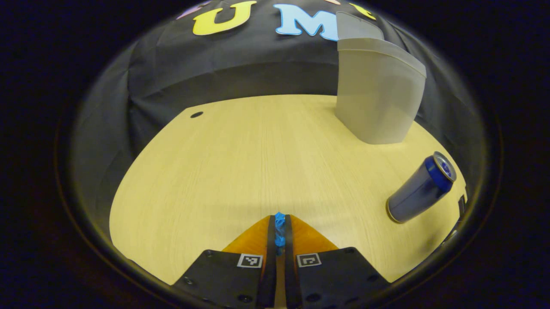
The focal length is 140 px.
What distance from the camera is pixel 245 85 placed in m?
0.56

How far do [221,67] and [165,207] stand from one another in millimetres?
651

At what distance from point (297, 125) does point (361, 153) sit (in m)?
0.18

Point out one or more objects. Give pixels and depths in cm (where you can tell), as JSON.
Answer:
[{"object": "wooden desktop", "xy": [240, 163], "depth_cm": 25.0}, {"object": "blue crumpled paper", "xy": [279, 227], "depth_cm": 11.0}, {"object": "pop can", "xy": [419, 189]}]

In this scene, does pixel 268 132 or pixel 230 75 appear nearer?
pixel 268 132

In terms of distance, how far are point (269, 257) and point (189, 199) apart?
189 mm

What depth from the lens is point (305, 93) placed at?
0.61 metres

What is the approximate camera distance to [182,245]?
0.12 metres

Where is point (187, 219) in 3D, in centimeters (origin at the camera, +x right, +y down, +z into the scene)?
(-13.5, 10.5, 15.9)

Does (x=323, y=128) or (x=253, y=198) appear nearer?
(x=253, y=198)

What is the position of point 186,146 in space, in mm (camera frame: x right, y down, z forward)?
(-236, -37, 304)

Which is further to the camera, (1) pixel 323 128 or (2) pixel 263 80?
(2) pixel 263 80

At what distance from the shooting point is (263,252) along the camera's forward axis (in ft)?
0.23

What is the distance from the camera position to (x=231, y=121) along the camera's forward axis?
0.39 m

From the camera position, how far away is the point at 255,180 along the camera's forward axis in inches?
8.60

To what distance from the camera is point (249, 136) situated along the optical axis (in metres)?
0.32

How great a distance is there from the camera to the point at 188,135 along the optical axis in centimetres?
34.6

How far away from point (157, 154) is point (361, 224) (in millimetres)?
496
